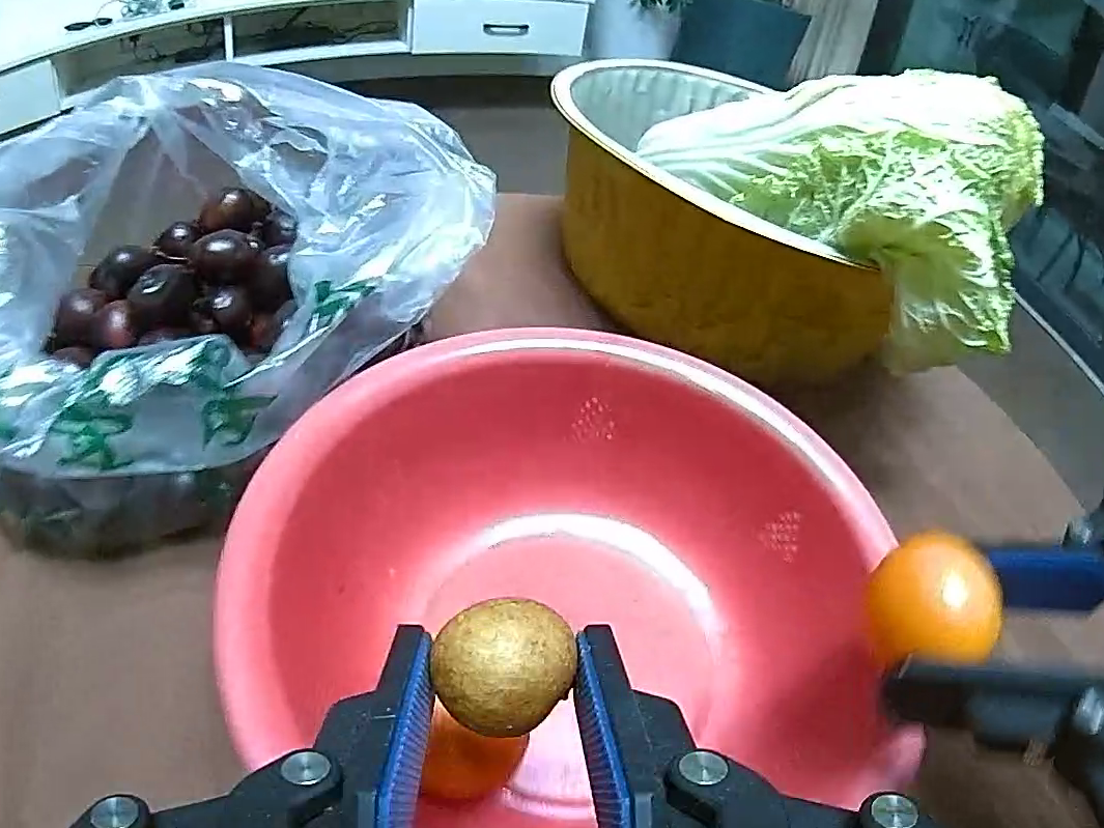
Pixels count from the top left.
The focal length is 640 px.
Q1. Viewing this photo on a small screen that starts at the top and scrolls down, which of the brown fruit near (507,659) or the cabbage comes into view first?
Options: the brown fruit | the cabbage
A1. the cabbage

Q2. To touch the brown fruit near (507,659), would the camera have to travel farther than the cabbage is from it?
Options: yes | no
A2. no

